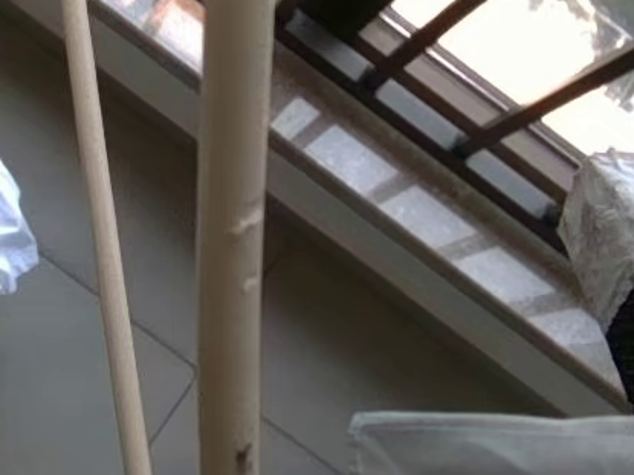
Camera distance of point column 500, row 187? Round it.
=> Its depth is about 116 cm.
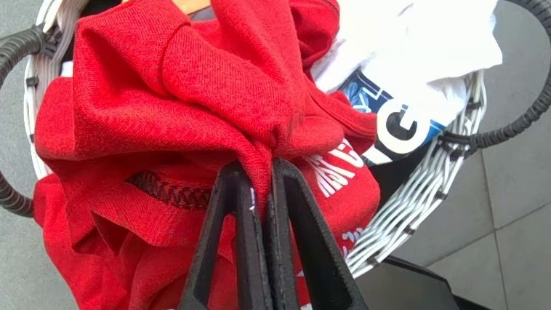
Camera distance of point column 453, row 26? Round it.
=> Its depth is about 40 cm.
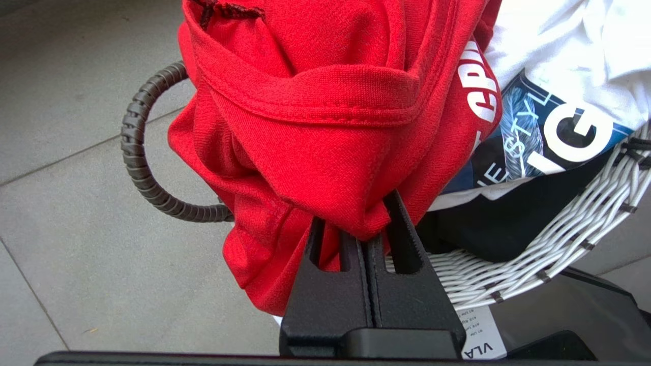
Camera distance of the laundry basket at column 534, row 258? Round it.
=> Its depth is about 29 cm.
